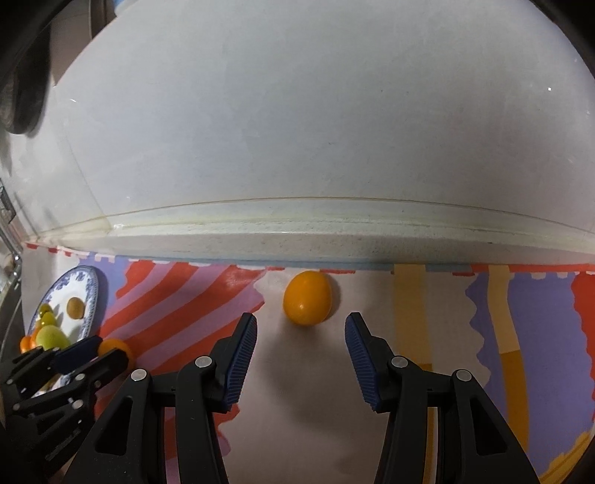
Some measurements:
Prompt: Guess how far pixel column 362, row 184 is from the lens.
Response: about 14.0 centimetres

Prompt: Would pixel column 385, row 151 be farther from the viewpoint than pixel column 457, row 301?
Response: no

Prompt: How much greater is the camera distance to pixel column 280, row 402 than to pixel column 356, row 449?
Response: about 2.6 centimetres

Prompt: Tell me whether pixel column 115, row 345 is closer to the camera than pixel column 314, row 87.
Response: no

